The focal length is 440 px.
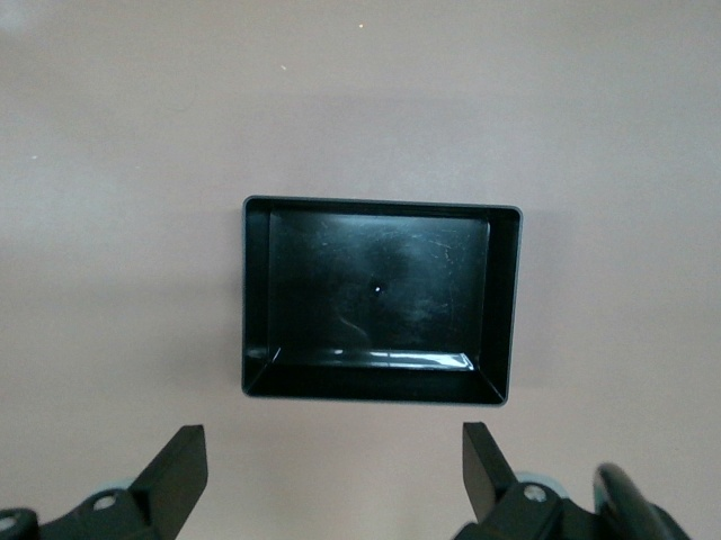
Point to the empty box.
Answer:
(257, 304)

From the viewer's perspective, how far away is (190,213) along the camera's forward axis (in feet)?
1.987

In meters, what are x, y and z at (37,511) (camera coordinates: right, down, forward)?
(-0.495, 0.365, 0.658)

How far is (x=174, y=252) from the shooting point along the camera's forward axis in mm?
613

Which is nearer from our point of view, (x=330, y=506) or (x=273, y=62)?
(x=273, y=62)

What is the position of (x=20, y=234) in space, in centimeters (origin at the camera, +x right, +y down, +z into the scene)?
(-48.5, -5.3, 61.1)

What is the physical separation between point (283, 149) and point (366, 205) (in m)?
0.145

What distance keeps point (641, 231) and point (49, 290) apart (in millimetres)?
841

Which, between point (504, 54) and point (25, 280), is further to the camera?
point (25, 280)

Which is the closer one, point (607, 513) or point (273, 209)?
point (607, 513)

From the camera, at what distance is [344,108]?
585mm

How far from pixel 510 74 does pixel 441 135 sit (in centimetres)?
12.1

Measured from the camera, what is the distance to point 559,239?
603 mm

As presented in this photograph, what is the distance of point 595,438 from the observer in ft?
2.085

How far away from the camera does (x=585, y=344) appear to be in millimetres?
620

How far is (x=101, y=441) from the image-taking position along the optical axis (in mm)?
646

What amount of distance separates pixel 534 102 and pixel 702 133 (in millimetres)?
231

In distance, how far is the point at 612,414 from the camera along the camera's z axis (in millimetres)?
631
